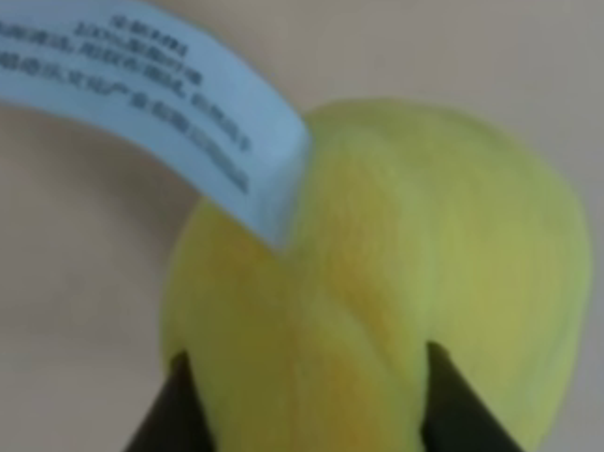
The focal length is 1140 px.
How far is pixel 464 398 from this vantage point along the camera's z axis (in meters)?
0.10

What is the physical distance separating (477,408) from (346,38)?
16.2 centimetres

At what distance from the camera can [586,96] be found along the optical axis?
290 millimetres

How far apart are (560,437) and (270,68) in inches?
4.76

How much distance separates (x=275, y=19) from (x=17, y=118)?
0.200ft

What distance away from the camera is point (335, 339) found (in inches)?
3.83

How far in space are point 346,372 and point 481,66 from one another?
0.19 metres

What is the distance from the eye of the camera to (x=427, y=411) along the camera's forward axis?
0.337 ft

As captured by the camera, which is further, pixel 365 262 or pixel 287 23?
pixel 287 23

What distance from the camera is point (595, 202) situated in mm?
292

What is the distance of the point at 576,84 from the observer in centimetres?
28.8

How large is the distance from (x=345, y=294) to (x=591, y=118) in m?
0.20

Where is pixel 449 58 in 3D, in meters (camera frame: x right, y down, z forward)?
(0.035, -0.039, 0.268)

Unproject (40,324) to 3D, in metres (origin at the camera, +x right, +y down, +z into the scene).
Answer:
(-0.050, 0.019, 0.220)

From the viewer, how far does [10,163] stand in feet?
0.70

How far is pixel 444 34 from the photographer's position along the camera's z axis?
26.7 centimetres

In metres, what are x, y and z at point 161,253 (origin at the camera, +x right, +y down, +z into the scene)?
(-0.029, 0.006, 0.232)

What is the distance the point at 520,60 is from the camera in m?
0.28
